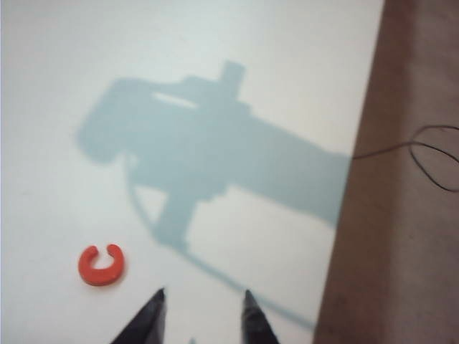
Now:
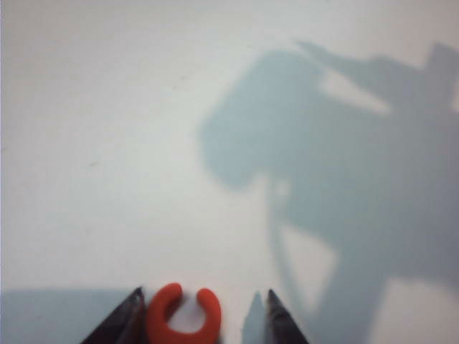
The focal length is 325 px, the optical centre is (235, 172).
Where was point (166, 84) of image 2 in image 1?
[64, 138]
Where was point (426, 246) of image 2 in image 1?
[240, 196]
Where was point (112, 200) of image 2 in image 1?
[43, 215]
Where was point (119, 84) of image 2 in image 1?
[32, 145]
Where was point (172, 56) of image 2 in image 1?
[65, 120]
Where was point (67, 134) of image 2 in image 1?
[4, 184]
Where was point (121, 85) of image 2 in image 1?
[34, 146]
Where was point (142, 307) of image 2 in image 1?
on the gripper
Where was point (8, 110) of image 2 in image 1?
out of view
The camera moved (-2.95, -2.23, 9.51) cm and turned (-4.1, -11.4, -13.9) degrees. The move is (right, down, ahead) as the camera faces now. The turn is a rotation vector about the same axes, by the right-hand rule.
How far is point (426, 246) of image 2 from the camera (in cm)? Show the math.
Match in image 1: (240, 196)
Lens distortion: small
Corrected for the turn = (240, 196) rotated by (4.1, 11.4, 13.9) degrees = (302, 182)
Parallax in x = 302 - 426 = -124 px
Pixels from centre = 302 - 235 = 67 px
Depth = (focal length · move right - pixels from centre · move ahead) / parallax = (325 · (-2.95) - 67 · 9.51) / (-124) = (-958.75 - 637.17) / (-124) = -1595.92 / (-124) = 12.9 cm
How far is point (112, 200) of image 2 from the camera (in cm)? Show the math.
Match in image 1: (43, 215)
Lens distortion: small
Corrected for the turn = (43, 215) rotated by (4.1, 11.4, 13.9) degrees = (120, 153)
Parallax in y = 153 - 200 = -47 px
Pixels from centre = 153 - 172 = -19 px
Depth = (focal length · move down - pixels from centre · move ahead) / parallax = (325 · (-2.23) - (-19) · 9.51) / (-47) = (-724.75 - (-180.69)) / (-47) = -544.06 / (-47) = 11.6 cm
